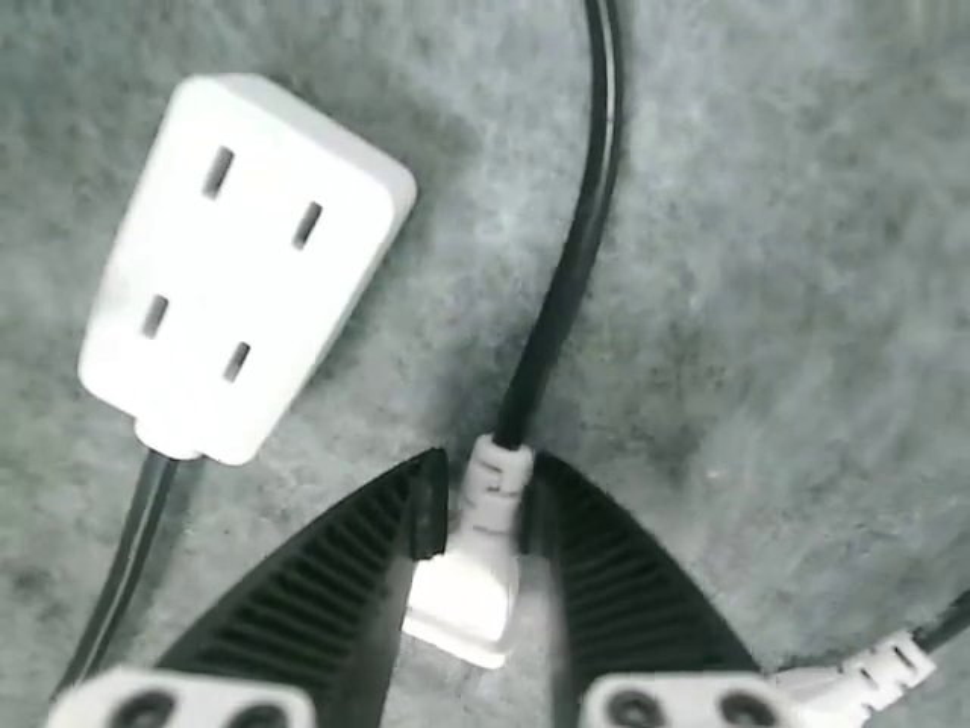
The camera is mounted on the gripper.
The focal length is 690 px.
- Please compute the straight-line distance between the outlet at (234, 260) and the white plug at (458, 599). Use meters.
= 0.071
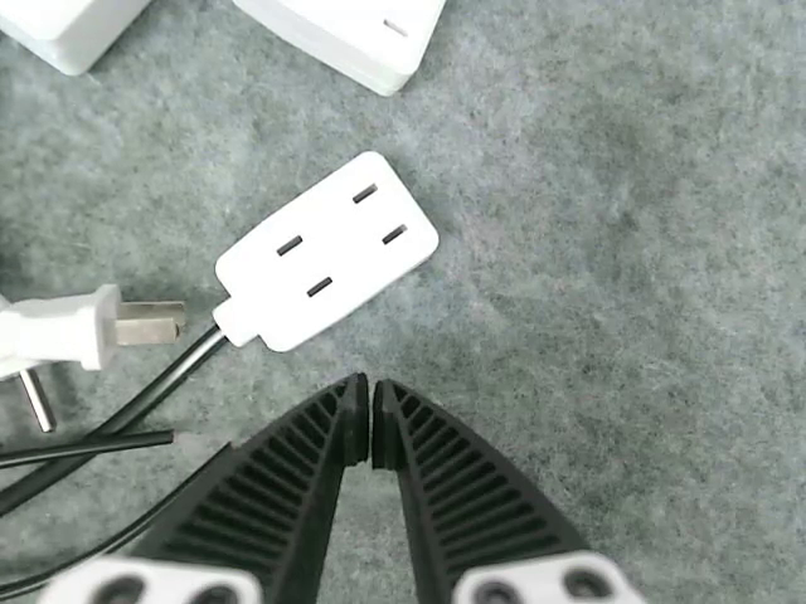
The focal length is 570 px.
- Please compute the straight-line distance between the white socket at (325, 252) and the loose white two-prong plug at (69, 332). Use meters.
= 0.060
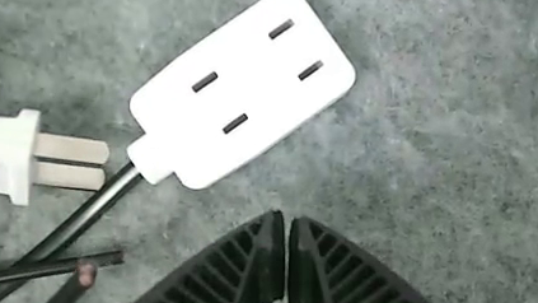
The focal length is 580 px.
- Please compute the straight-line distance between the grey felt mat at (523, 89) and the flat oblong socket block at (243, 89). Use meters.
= 0.083
